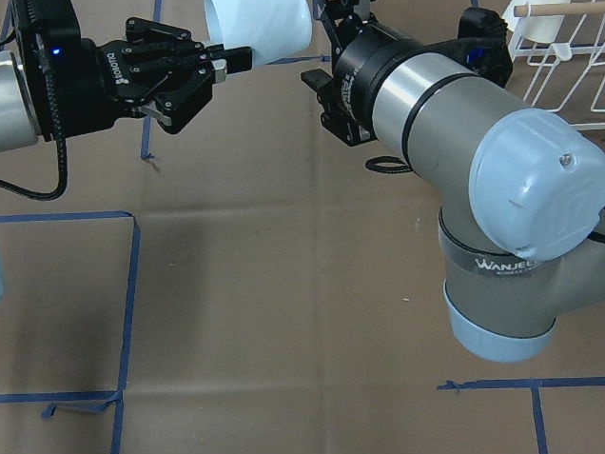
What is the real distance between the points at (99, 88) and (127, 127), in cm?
45.1
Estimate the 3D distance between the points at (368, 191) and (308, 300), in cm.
17.1
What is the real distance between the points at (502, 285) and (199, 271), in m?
0.510
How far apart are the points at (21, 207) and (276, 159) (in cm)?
35.5
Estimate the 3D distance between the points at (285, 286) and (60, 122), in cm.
39.7
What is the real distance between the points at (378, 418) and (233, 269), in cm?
25.7
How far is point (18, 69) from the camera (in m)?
0.505
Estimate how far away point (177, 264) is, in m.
0.865
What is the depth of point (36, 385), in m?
0.804
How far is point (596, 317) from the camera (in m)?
0.804
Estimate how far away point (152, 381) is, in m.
0.802
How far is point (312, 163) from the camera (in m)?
0.910
